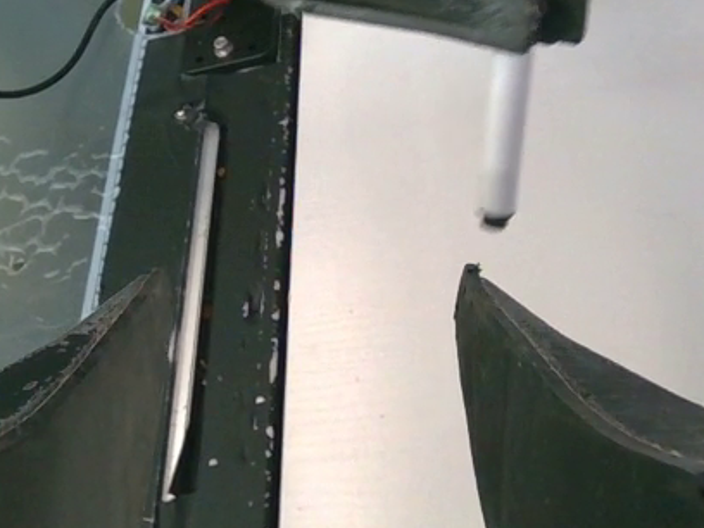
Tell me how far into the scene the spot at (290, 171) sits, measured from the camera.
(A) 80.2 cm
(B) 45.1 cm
(B) 45.1 cm
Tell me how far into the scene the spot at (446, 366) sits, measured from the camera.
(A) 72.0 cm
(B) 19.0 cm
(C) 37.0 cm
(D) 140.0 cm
(C) 37.0 cm
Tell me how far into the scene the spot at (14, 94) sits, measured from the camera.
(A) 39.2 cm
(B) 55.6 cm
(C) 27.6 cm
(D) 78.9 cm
(B) 55.6 cm
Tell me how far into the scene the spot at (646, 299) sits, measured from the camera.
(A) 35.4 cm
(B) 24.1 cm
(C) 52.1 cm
(A) 35.4 cm
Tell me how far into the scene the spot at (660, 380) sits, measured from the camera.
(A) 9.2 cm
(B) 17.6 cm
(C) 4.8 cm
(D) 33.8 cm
(D) 33.8 cm
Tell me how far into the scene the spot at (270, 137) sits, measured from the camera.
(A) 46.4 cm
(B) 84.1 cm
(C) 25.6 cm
(A) 46.4 cm
